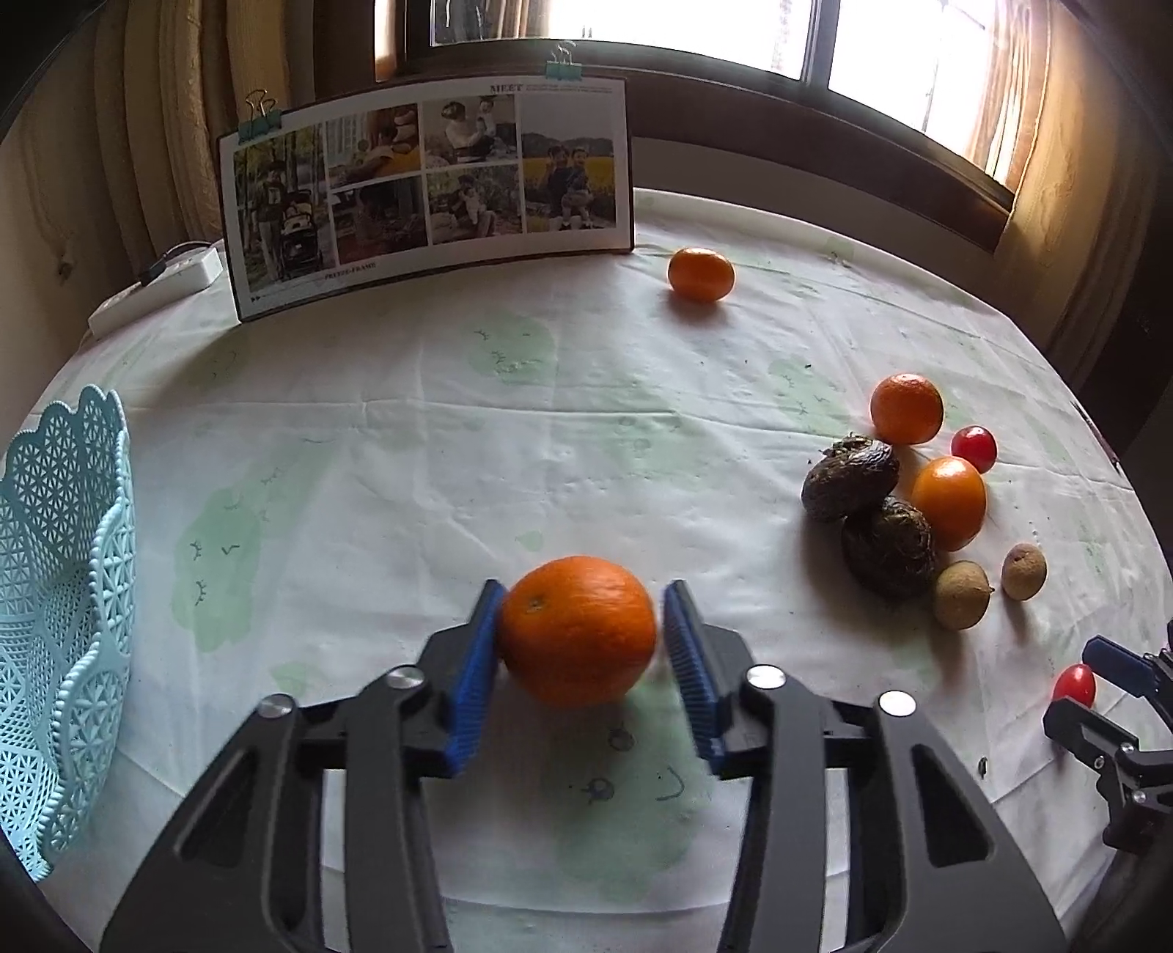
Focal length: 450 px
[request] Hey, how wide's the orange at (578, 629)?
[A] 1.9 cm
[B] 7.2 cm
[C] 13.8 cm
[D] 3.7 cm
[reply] D
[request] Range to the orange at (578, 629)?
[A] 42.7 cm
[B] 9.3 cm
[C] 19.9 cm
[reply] B
